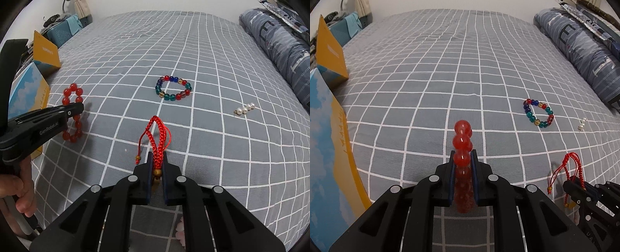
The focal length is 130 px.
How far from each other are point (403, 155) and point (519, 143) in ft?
0.503

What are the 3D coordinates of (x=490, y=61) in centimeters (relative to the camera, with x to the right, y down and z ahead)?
(6.7, -16.8, 29.7)

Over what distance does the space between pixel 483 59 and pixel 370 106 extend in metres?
0.287

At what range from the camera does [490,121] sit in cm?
18.1

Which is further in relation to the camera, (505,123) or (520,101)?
(520,101)

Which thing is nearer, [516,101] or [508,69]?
[516,101]

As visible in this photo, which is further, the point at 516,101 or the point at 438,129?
the point at 516,101

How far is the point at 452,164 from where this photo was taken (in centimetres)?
9.2

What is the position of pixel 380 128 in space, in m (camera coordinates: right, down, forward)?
(-0.125, 0.003, 0.157)

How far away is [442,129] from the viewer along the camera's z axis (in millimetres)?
166

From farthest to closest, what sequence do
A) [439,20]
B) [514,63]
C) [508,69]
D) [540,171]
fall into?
[439,20] → [514,63] → [508,69] → [540,171]

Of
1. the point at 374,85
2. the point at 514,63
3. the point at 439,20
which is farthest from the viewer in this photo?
the point at 439,20

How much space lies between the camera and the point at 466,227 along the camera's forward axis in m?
0.104

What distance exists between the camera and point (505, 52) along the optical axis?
0.361 m

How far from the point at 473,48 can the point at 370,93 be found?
1.032ft

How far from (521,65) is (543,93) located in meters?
0.130

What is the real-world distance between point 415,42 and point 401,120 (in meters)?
0.371

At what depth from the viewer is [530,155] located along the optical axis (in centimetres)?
15.6

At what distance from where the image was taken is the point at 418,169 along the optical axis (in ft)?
0.440

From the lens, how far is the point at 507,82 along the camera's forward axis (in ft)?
0.802

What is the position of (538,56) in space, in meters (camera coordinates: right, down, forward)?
(0.305, -0.283, 0.396)

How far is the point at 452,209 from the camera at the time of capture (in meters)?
0.115

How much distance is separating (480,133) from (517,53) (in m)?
0.388
